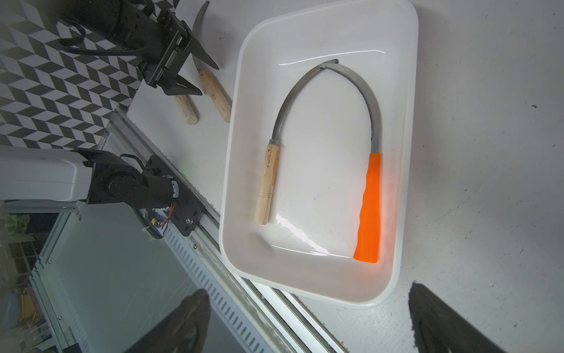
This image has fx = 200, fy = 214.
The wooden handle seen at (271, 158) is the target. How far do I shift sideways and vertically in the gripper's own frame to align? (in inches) 1.4 inches left; 1.0 inches down
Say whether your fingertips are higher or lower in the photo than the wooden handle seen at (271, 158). lower
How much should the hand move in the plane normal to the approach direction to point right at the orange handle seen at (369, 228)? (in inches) 4.0 inches right; 3.4 inches down
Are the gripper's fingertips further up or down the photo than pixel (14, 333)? up
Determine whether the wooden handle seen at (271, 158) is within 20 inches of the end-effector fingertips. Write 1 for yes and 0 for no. 1
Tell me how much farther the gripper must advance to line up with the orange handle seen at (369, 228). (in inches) about 6.1 inches
